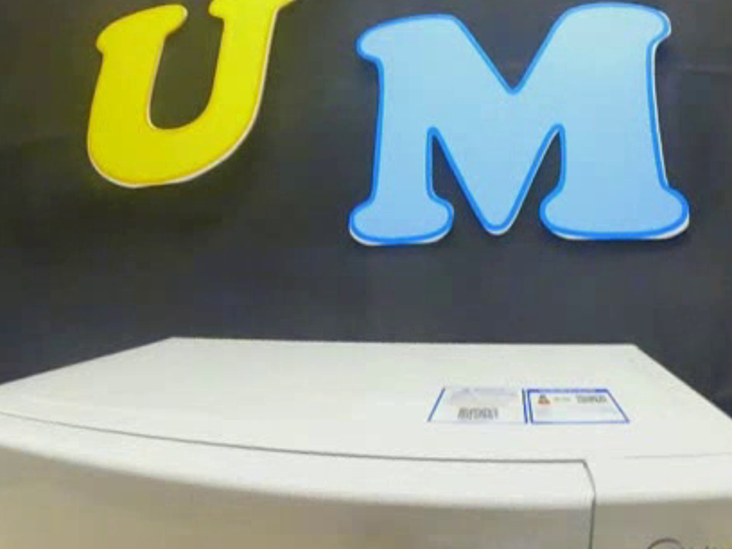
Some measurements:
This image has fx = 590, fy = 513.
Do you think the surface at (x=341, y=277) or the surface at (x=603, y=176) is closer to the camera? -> the surface at (x=603, y=176)
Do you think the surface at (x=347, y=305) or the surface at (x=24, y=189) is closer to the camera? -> the surface at (x=347, y=305)
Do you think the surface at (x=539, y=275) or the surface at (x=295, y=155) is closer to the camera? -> the surface at (x=539, y=275)
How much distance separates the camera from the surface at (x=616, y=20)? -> 53.8 cm
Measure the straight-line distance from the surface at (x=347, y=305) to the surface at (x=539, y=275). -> 19.7 cm
